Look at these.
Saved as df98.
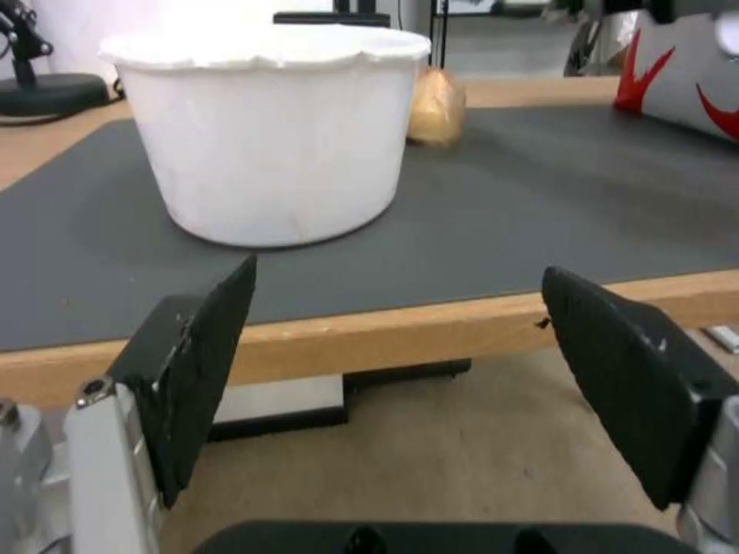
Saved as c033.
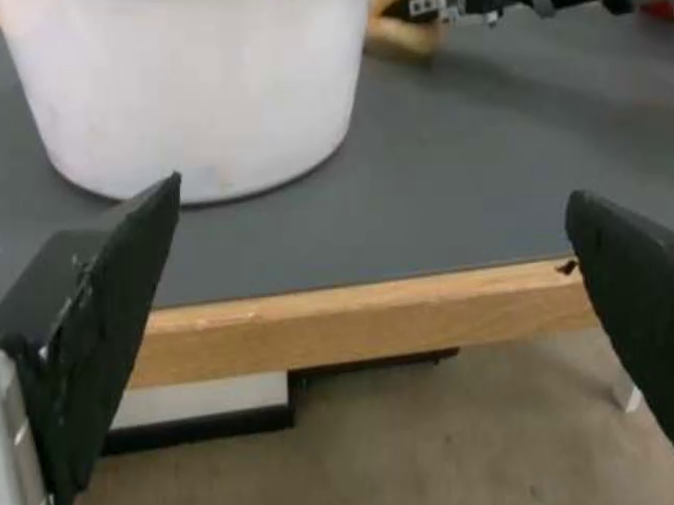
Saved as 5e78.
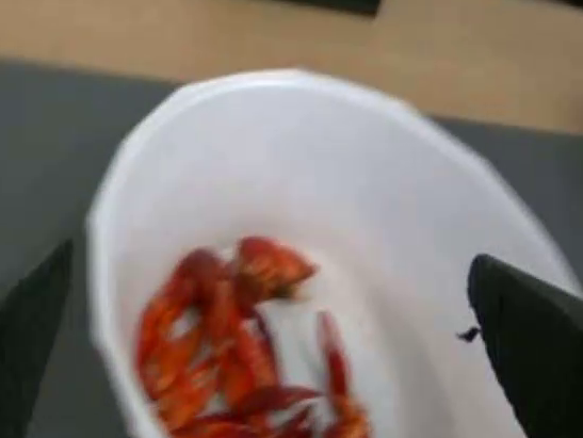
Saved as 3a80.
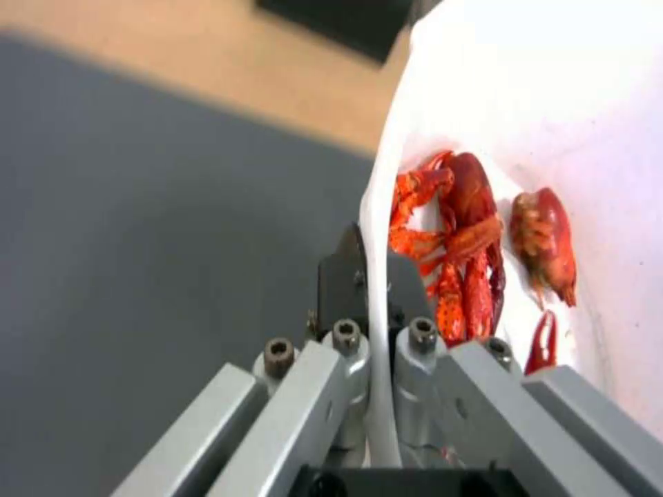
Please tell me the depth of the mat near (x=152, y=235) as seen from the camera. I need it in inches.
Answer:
That's 11.3 inches.
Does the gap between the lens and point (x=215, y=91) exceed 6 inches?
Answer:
Yes
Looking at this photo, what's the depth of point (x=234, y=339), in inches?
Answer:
Point (x=234, y=339) sits about 11.1 inches away.
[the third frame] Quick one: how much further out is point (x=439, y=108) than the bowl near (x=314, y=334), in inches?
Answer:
It's 9.0 inches deeper.
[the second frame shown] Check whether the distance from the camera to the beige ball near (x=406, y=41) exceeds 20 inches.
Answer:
No
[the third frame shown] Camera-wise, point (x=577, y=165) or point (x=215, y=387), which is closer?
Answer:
Should be point (x=215, y=387).
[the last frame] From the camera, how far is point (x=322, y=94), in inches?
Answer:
Point (x=322, y=94) sits about 17.6 inches away.
